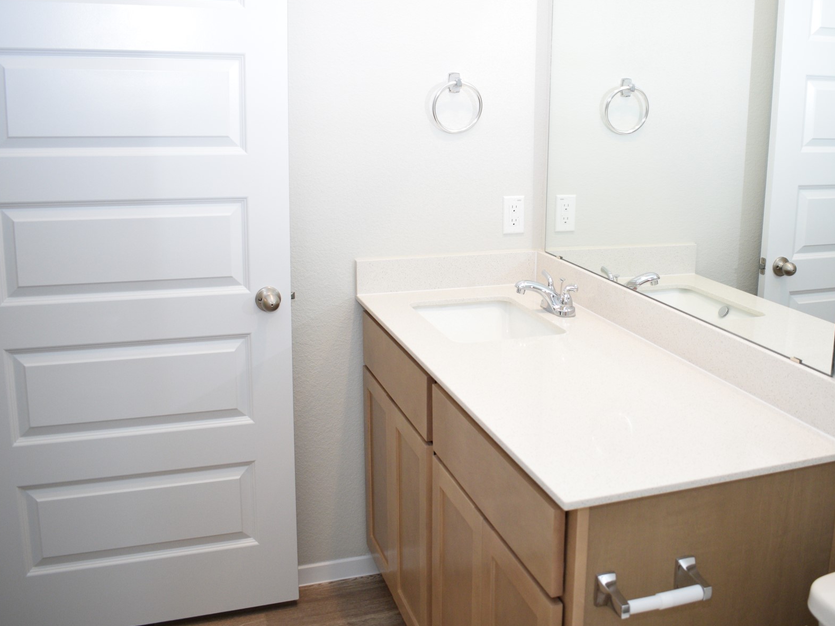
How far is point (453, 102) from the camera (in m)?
2.435
